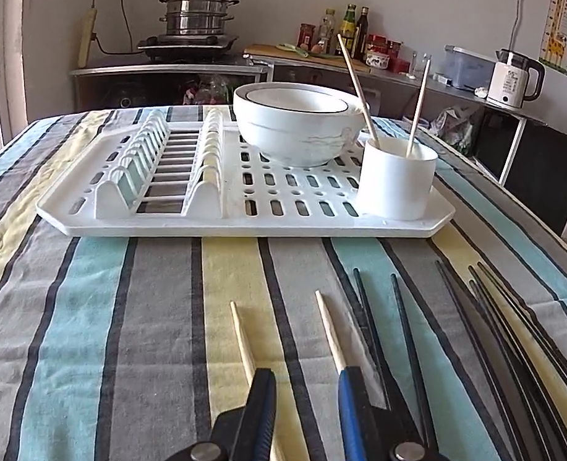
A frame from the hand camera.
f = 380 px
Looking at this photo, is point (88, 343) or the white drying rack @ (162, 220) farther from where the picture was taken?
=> white drying rack @ (162, 220)
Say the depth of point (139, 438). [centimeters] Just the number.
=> 14.9
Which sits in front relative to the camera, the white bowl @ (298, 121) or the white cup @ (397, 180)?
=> white cup
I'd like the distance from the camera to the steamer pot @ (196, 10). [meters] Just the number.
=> 1.217
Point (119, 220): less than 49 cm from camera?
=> Yes
